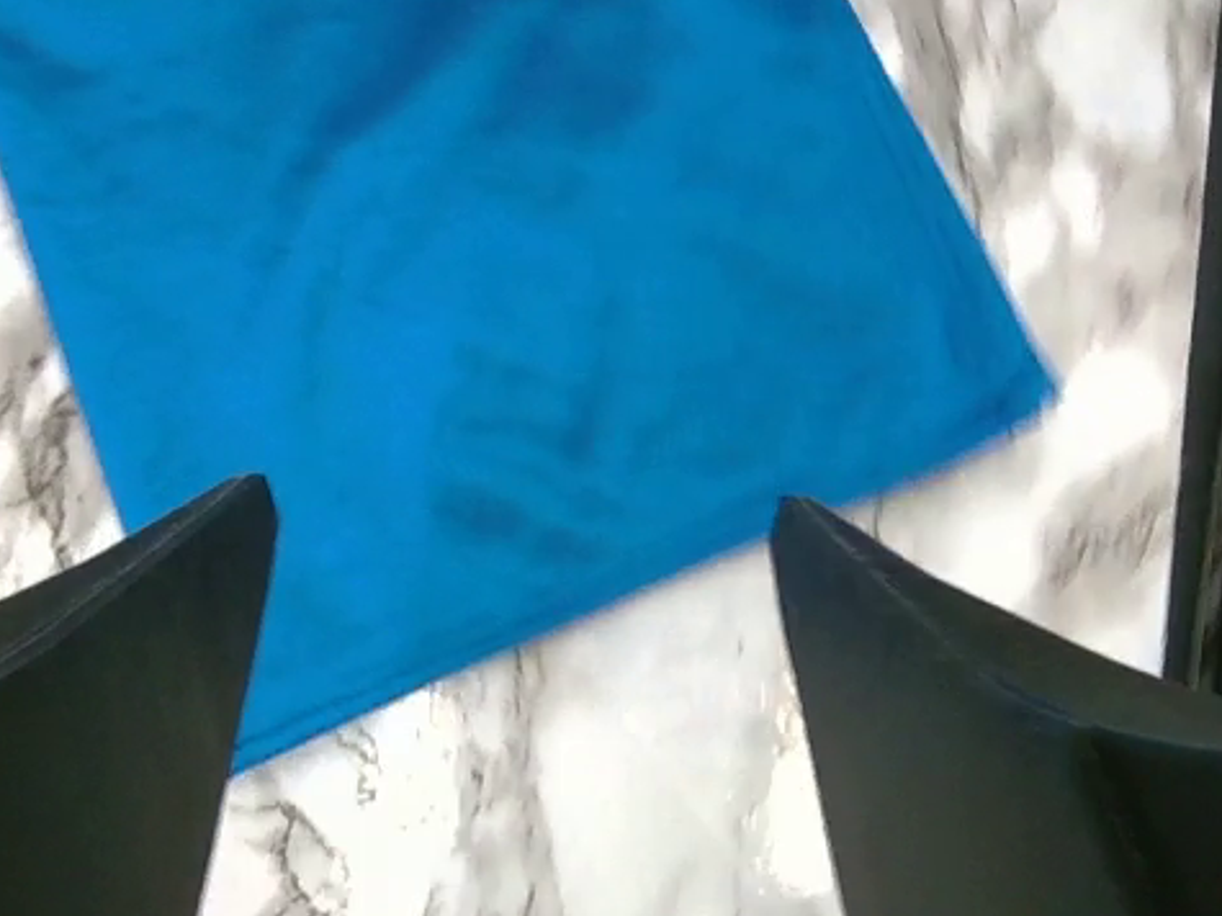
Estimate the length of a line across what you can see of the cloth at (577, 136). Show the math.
Actual span ≈ 24.2 cm
Edge pixels: (68, 357), (852, 18)
Span in the image = √((852 - 68)² + (357 - 18)²) = 854 px
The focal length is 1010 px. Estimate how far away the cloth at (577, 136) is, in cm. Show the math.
Depth = focal length × actual span / span in the image = 1010 × 24.2 / 854 = 28.6 cm
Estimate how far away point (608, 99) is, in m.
0.28
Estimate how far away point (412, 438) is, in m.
0.27
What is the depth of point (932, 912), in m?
0.08
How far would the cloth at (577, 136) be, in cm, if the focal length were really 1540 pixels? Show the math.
Depth = focal length × actual span / span in the image = 1540 × 24.2 / 854 = 43.6 cm
